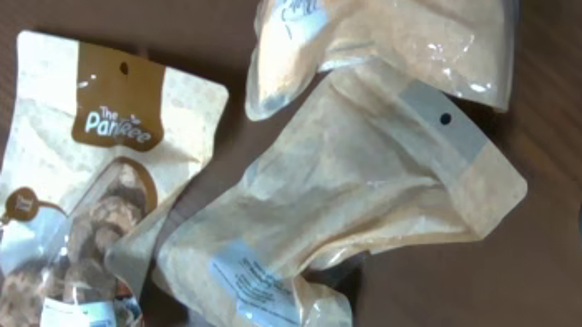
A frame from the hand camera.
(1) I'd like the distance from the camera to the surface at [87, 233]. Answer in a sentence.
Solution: Looking through the camera, the surface at [87, 233] is about 33.5 cm away.
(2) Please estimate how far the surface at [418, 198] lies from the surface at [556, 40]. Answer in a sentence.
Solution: The segment joining the surface at [418, 198] and the surface at [556, 40] has a length of 16.1 cm.
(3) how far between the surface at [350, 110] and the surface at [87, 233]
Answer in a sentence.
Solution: The surface at [350, 110] and the surface at [87, 233] sit about 18.7 cm from each other.
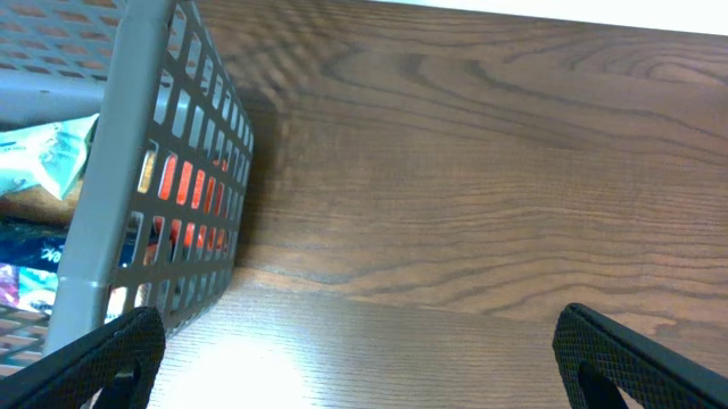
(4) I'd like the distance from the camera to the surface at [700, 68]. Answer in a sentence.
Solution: Looking through the camera, the surface at [700, 68] is about 42.3 cm away.
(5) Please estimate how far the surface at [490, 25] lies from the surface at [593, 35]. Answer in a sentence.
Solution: The segment joining the surface at [490, 25] and the surface at [593, 35] has a length of 12.1 cm.
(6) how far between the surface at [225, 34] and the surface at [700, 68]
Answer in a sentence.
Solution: The surface at [225, 34] and the surface at [700, 68] sit about 55.7 cm from each other.
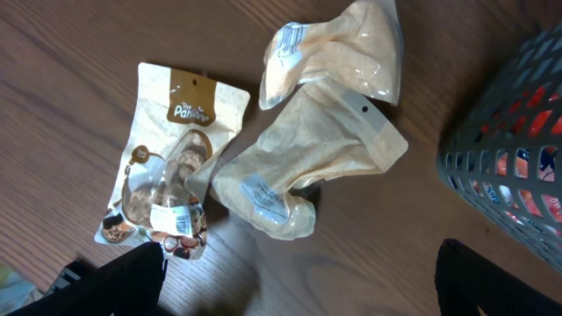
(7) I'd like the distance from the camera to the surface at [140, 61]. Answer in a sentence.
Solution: Looking through the camera, the surface at [140, 61] is about 36.7 cm away.
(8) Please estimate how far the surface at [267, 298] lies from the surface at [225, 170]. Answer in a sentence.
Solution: The segment joining the surface at [267, 298] and the surface at [225, 170] has a length of 17.8 cm.
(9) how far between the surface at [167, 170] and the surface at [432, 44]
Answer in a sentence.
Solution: The surface at [167, 170] and the surface at [432, 44] sit about 37.7 cm from each other.
